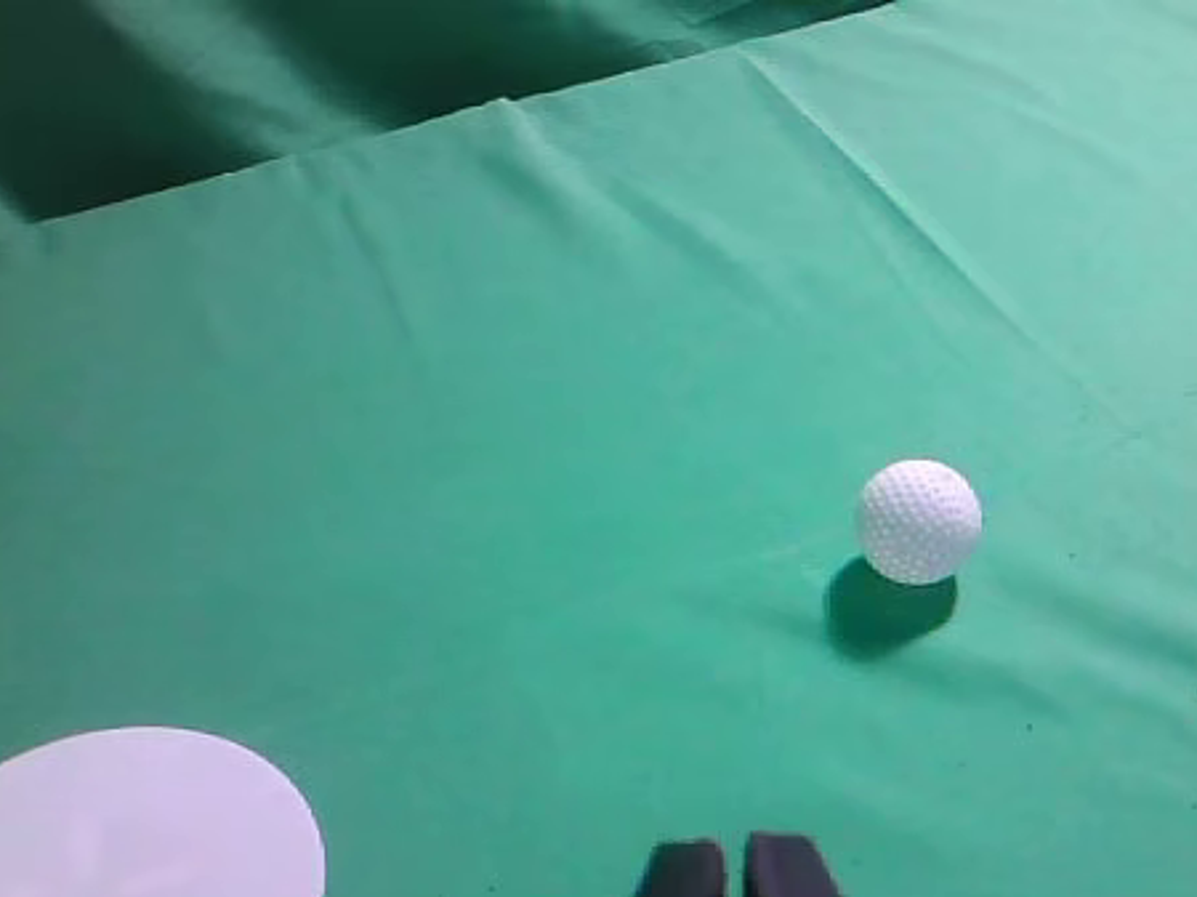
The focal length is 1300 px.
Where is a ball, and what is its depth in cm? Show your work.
Pixel: (919, 507)
Opposite edges: (920, 461), (920, 584)
Size in pixels = 584 - 461 = 123 px
Physical size ≈ 3.9 cm
Depth = focal length · physical size / size in pixels = 1300 · 3.9 / 123 = 41.2 cm
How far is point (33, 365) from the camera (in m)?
0.546
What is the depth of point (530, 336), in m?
0.540
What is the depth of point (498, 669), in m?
0.418
